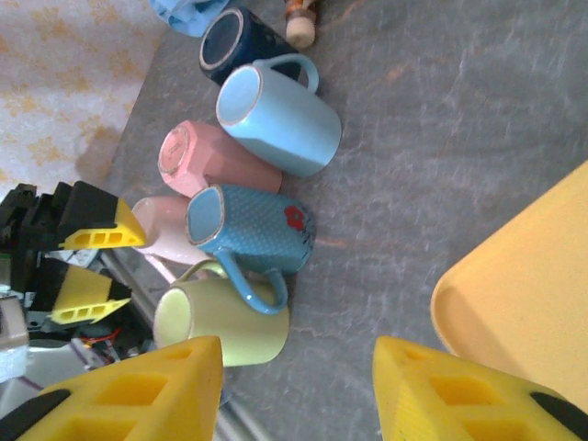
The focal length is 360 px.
### When listing objects in order starting from the image's right edge, does the blue mug at (237, 39) come before or after the gripper? Format: JSON
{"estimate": "after"}

### Suppose the image is mirrored across its vertical midline. Is the light green mug at (197, 308) then left or right of centre? Format: JSON
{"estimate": "right"}

### If the gripper is at the image centre, which way, left or right, must it move in the image to reach the white mug at (160, 215)? Format: JSON
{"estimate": "left"}

